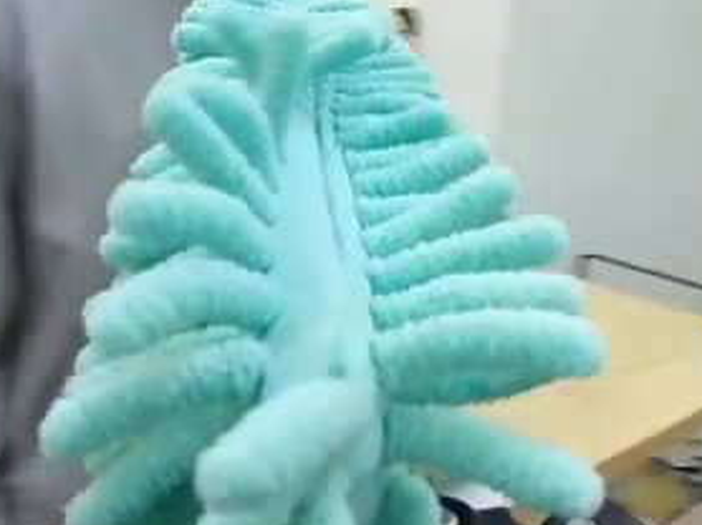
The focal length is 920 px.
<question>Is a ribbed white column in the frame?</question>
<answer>No.</answer>
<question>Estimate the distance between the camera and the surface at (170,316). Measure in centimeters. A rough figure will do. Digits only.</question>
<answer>9</answer>
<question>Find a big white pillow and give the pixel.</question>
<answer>No big white pillow in this image.</answer>
